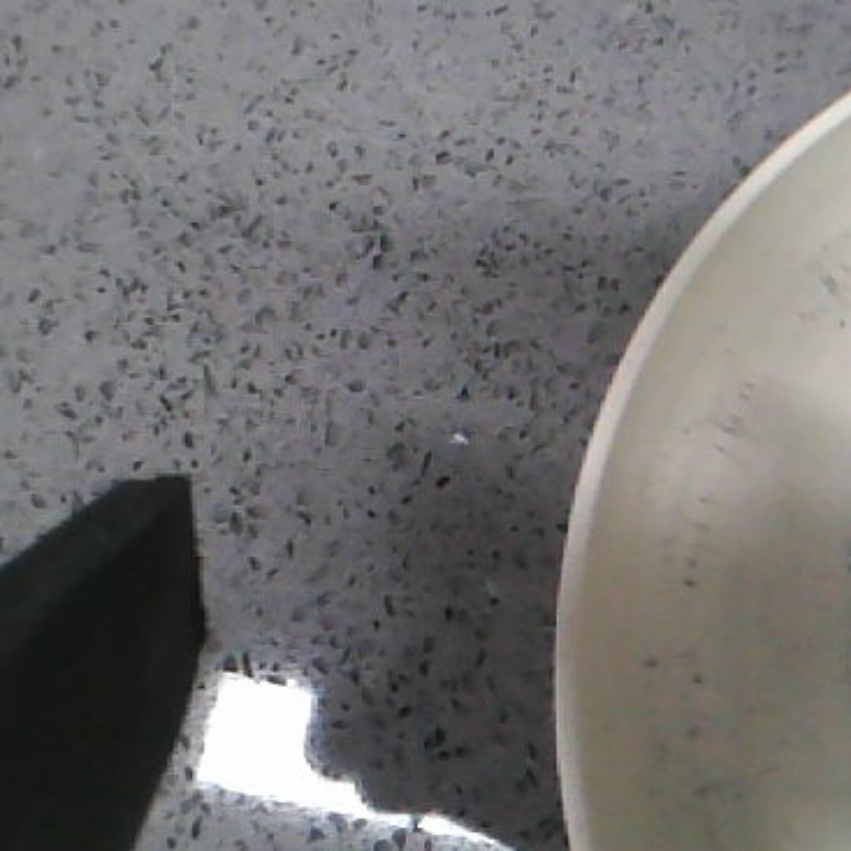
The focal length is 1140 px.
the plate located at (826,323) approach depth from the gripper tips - 0.07 m
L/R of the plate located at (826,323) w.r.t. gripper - right
